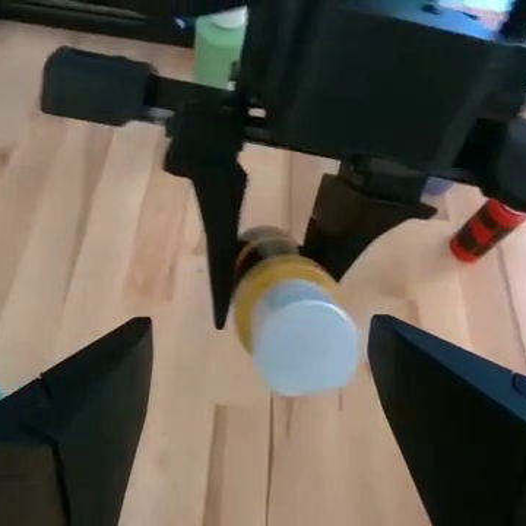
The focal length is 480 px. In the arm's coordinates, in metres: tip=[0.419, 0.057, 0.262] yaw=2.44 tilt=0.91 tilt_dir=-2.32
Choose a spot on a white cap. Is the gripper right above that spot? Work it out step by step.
White cap: pixel (303, 344)
Going straight down, the gripper lands at: (266, 355)
Error right in the picture: about 0.009 m
Error up in the picture: about 0.002 m
Picture right, in the arm's axes = (cos(yaw), sin(yaw)) = (cos(2.44), sin(2.44)) = (-0.764, 0.645)
Picture up, in the arm's axes = (-sin(yaw), cos(yaw)) = (-0.645, -0.764)
Move = error right * picture right + error up * picture up = 0.009 * (-0.764, 0.645) + 0.002 * (-0.645, -0.764) = (-0.008, 0.004) m
Goal = tip + move = (0.419, 0.057) + (-0.008, 0.004) = (0.411, 0.061) m
Distance to move = sqrt((-0.008)^2 + 0.004^2) = 0.009 m
Lined up (within 0.02 m)? 0.009 < 0.02, so yes
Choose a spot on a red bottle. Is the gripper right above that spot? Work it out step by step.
Red bottle: pixel (487, 231)
Going straight down, the gripper lands at: (266, 355)
Error right in the picture: about 0.232 m
Error up in the picture: about 0.200 m
Picture right, in the arm's axes = (cos(yaw), sin(yaw)) = (cos(2.44), sin(2.44)) = (-0.764, 0.645)
Picture up, in the arm's axes = (-sin(yaw), cos(yaw)) = (-0.645, -0.764)
Move = error right * picture right + error up * picture up = 0.232 * (-0.764, 0.645) + 0.200 * (-0.645, -0.764) = (-0.306, -0.003) m
Goal = tip + move = (0.419, 0.057) + (-0.306, -0.003) = (0.113, 0.054) m
Distance to move = sqrt((-0.306)^2 + (-0.003)^2) = 0.306 m
Lined up (within 0.02 m)? 0.306 >= 0.02, so no
